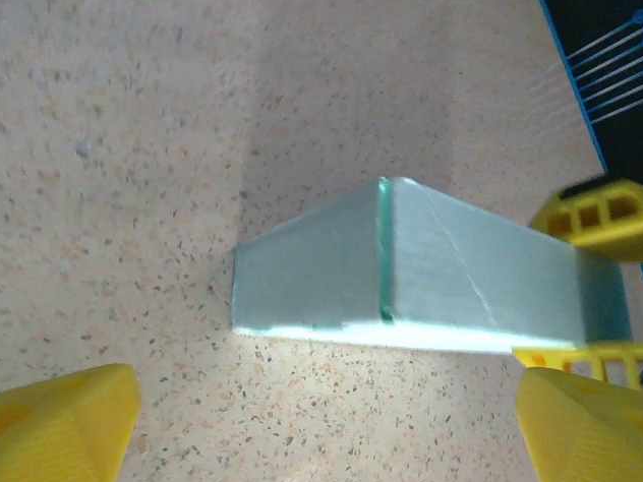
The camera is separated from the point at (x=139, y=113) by 7.1 inches.
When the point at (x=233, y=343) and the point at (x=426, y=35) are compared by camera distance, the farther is the point at (x=426, y=35).
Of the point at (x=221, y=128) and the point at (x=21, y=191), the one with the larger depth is the point at (x=221, y=128).
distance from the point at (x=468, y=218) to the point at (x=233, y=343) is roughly 4.5 inches
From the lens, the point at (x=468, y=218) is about 4.9 inches away.
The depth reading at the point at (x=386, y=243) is 4.1 inches.
